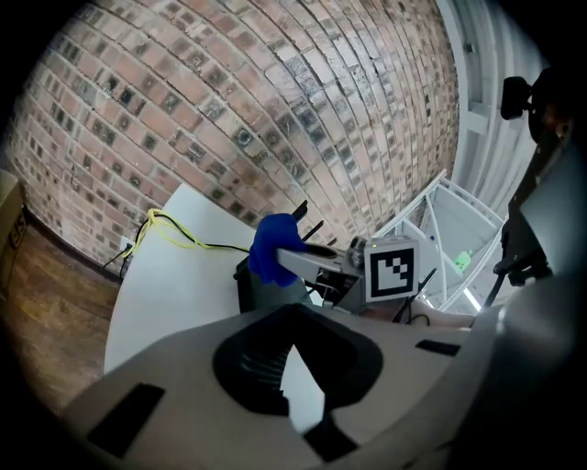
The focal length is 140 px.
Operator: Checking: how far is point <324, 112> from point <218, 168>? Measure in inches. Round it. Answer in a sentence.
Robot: A straight line from point <324, 112> to point <218, 168> would be 15 inches long.
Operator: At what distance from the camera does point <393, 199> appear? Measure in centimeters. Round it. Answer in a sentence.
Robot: In camera coordinates, point <393, 199> has a depth of 75 centimeters.
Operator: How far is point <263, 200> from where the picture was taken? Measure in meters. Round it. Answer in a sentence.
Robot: Relative to the camera, point <263, 200> sits at a depth of 0.48 meters.
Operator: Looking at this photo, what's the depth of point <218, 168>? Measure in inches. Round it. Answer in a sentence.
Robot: The depth of point <218, 168> is 14 inches.
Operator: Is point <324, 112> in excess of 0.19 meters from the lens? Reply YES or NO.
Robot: YES
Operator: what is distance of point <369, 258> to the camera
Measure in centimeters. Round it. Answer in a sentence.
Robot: From the viewpoint of this photo, point <369, 258> is 14 centimeters away.
